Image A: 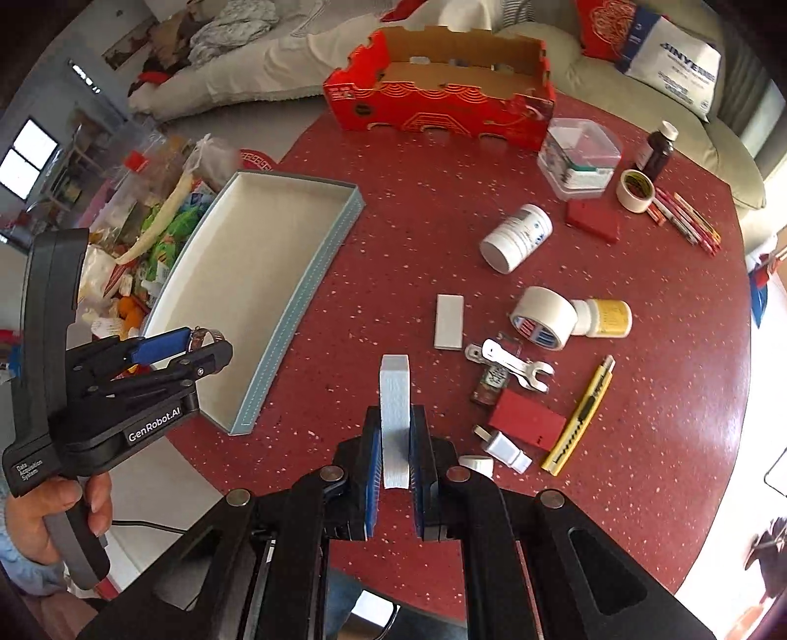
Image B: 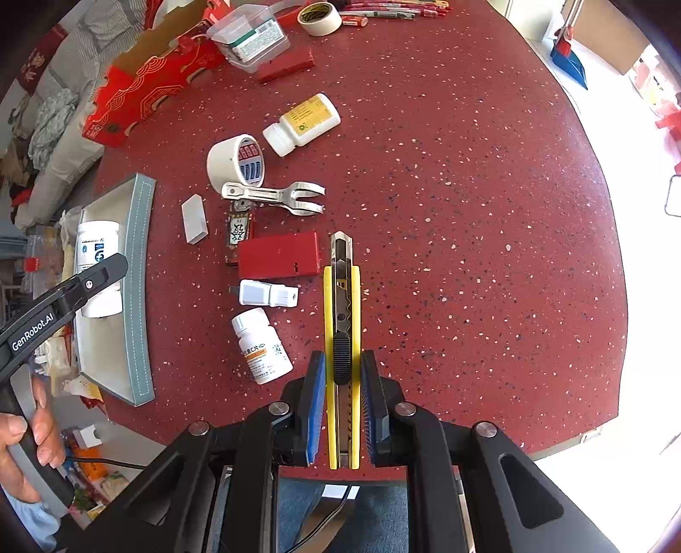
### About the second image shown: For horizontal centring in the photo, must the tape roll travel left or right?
right

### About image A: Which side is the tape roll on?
right

